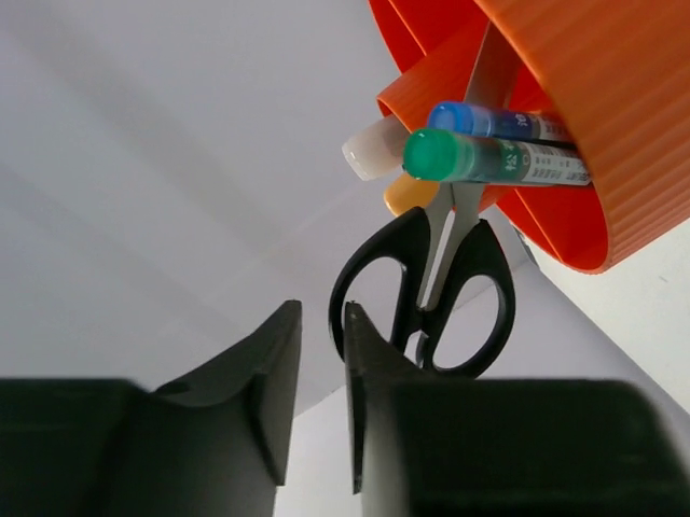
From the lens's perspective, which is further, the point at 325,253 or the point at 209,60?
the point at 325,253

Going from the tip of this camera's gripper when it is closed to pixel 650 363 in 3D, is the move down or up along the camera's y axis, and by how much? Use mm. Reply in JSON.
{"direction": "down", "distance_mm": 115}

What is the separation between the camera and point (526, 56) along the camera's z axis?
0.097m

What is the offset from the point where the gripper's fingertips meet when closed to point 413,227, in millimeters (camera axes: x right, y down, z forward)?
(33, -29, 3)

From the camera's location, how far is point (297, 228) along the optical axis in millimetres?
682

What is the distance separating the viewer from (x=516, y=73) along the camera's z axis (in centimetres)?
13.5

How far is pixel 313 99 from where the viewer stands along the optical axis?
570 millimetres

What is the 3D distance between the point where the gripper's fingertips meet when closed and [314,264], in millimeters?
584

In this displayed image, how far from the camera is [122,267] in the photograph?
642 millimetres

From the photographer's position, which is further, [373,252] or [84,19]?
[84,19]

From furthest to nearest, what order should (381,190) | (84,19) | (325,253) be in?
1. (325,253)
2. (381,190)
3. (84,19)

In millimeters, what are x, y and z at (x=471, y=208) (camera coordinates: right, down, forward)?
(49, -20, 155)

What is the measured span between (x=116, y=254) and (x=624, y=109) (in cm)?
66.2

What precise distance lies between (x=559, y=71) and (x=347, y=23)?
500mm

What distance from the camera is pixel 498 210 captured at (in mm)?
755

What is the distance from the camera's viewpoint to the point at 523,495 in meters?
0.028

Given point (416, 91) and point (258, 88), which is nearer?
point (416, 91)

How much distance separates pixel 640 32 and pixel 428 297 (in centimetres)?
10.6

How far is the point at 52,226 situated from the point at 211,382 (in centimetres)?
62.9

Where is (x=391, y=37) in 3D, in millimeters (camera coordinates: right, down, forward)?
(27, -110, 205)

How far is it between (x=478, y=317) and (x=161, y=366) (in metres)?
0.617

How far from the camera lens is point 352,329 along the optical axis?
0.113m

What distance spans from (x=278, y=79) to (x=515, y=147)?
0.501 meters

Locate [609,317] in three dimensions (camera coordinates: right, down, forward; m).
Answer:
(0.374, 0.075, 0.574)

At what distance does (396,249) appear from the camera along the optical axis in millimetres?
157

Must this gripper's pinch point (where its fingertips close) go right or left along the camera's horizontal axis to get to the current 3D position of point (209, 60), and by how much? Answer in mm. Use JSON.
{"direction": "left", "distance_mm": 150}

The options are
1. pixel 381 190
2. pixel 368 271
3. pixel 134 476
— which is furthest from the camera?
pixel 368 271
